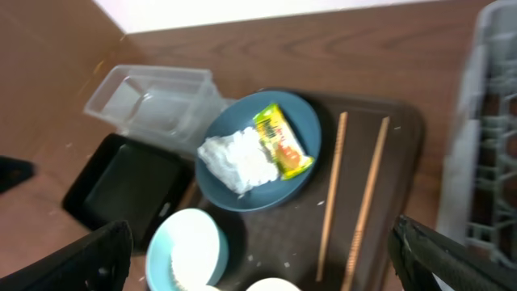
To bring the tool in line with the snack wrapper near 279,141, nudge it right.
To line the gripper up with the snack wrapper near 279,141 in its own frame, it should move 3.3 centimeters right and 9.3 centimeters down.
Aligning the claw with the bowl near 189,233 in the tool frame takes 10.4 centimeters left and 21.9 centimeters down.
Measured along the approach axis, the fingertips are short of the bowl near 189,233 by 23.5 centimeters.
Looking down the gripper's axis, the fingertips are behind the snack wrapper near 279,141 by 30.0 centimeters.
